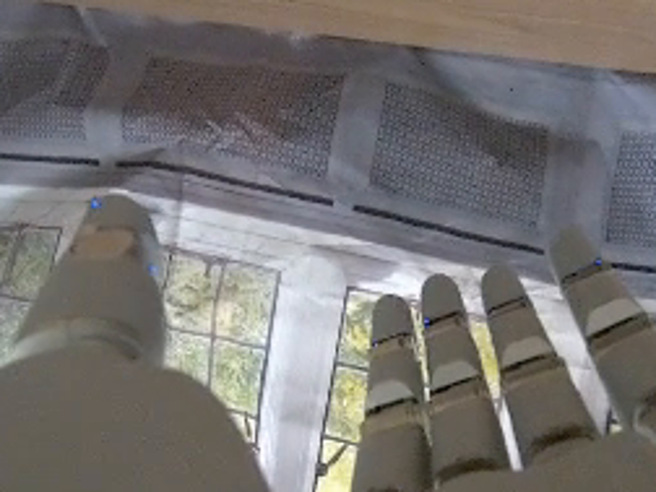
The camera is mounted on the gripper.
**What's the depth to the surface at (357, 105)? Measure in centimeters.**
57.3 cm.

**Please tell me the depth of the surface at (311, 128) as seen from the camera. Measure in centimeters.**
57.1 cm.

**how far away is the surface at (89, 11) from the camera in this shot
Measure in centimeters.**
66.3 cm.

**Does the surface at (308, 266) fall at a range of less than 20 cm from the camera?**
No.

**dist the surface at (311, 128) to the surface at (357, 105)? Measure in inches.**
1.9 in.

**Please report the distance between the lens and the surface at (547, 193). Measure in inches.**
21.8 in.

